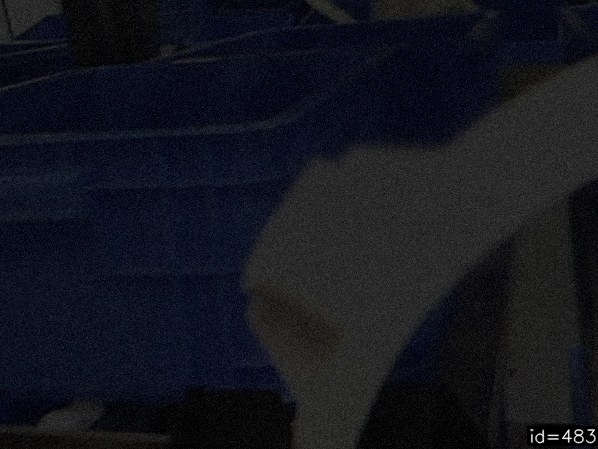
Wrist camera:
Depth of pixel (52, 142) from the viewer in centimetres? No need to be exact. Approximately 50 centimetres.
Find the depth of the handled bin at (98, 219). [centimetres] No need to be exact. Approximately 51 centimetres.
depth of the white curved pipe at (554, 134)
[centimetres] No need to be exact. Approximately 10 centimetres.
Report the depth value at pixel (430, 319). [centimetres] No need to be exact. Approximately 58 centimetres.
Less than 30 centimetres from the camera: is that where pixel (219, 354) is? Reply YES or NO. NO.
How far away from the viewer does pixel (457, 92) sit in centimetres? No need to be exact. Approximately 92 centimetres.
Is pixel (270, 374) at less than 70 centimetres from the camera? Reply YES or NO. YES.
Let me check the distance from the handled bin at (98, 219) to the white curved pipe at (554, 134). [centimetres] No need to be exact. Approximately 43 centimetres.
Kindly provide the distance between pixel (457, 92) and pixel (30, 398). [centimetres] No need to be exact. Approximately 55 centimetres.
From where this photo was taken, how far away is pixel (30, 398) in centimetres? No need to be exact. Approximately 56 centimetres.
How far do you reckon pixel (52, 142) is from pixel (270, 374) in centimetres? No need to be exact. Approximately 18 centimetres.
